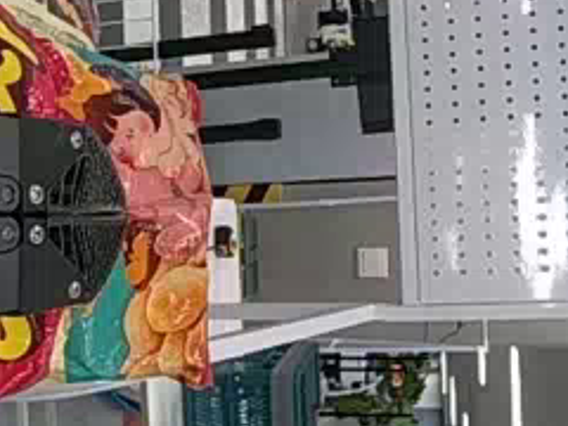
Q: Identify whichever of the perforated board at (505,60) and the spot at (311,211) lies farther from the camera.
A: Of the perforated board at (505,60) and the spot at (311,211), the more remote from the camera is the spot at (311,211).
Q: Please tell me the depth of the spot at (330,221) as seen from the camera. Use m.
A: The spot at (330,221) appears at a camera distance of 2.181 m.
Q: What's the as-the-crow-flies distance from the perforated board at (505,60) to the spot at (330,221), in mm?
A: The segment joining the perforated board at (505,60) and the spot at (330,221) has a length of 1713 mm.
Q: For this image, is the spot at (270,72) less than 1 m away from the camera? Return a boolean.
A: False
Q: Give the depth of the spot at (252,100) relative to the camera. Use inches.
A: Relative to the camera, the spot at (252,100) sits at a depth of 86.1 in.
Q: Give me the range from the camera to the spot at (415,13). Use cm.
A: The spot at (415,13) appears at a camera distance of 49.2 cm.
